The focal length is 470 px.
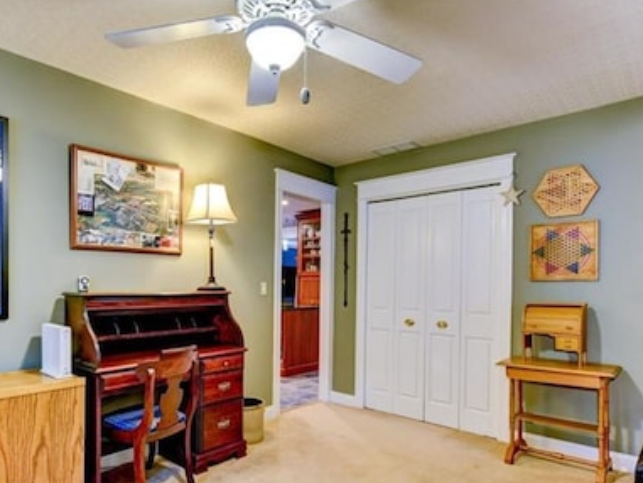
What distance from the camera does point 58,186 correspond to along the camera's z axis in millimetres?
2737

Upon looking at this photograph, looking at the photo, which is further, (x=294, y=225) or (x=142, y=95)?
(x=294, y=225)

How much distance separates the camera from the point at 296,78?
2.90m

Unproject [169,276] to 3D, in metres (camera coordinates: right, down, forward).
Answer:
(-1.12, 0.26, 3.35)

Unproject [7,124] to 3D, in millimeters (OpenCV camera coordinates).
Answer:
(-1734, -639, 2514)

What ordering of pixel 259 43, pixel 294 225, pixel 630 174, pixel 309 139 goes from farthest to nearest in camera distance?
pixel 294 225 > pixel 309 139 > pixel 630 174 > pixel 259 43

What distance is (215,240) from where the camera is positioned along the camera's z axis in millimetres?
3704

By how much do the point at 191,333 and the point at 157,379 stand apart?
2.81 feet

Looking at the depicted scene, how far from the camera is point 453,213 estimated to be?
164 inches

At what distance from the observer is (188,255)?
3491mm

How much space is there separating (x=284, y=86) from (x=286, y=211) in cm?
441

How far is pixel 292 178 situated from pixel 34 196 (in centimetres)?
230

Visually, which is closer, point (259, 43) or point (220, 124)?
point (259, 43)

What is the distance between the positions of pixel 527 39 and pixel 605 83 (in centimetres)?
90

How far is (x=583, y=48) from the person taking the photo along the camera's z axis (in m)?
2.64

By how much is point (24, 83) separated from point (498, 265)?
3484 millimetres

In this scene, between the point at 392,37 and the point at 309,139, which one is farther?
the point at 309,139

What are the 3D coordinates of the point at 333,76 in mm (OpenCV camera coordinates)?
(51, -945, 2872)

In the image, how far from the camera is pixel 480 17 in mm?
2308

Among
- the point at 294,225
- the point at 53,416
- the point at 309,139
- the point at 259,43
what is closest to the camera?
the point at 259,43

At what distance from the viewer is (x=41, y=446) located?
208 cm

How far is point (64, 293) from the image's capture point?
8.88 feet

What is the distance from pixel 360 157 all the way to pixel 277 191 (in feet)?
3.05
